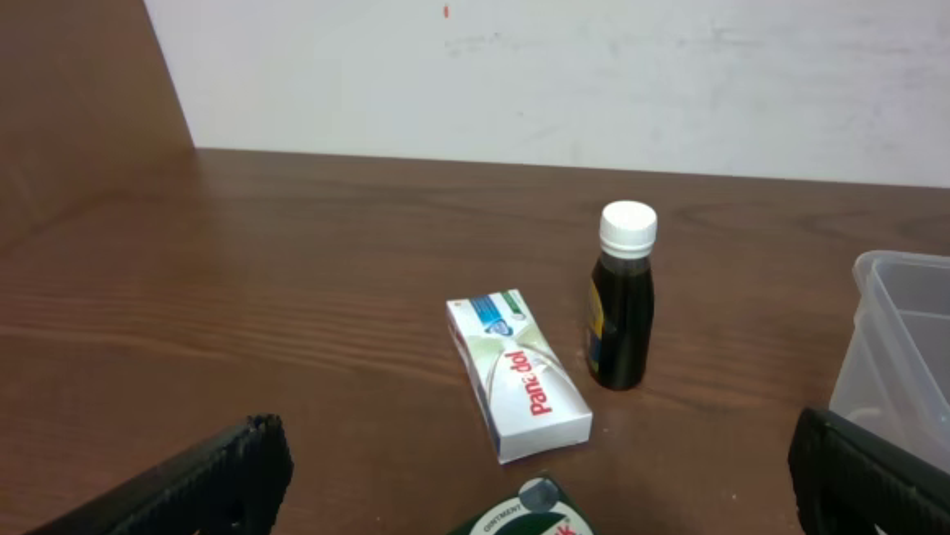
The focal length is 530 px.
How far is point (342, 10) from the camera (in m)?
0.534
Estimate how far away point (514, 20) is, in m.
0.516
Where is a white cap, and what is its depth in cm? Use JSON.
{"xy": [630, 218], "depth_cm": 27.6}
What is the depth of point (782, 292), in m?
0.408
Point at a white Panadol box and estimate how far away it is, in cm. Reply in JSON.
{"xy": [535, 411], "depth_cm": 27.3}
